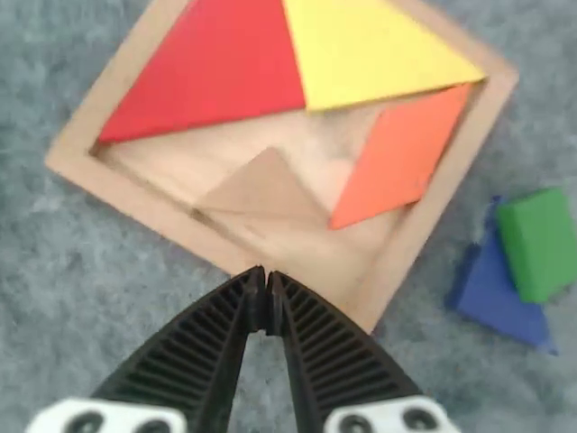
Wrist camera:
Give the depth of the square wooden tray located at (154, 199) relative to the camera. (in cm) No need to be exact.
Its depth is about 14cm.
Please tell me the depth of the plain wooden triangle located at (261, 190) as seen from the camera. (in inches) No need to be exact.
6in or so.
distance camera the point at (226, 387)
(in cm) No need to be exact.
Depth: 9cm.
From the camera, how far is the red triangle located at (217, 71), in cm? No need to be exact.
The red triangle located at (217, 71) sits about 14cm away.
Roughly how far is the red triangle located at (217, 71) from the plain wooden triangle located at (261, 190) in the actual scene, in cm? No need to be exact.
~4cm
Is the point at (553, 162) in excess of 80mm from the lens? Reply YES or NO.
YES
